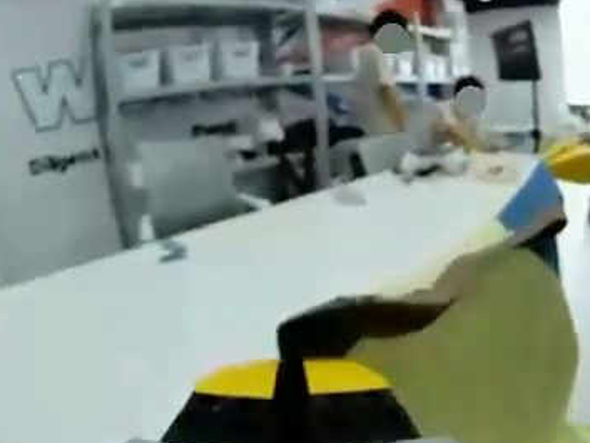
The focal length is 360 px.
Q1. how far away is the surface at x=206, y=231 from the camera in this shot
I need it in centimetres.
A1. ~103.3 cm

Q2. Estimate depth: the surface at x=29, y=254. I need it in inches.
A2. ~81.6 in

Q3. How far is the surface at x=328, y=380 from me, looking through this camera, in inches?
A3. ~3.7 in

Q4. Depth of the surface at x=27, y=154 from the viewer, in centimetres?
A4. ~196.5 cm

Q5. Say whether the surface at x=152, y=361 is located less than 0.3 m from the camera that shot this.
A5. no

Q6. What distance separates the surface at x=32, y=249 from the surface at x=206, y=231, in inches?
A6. ~77.5 in

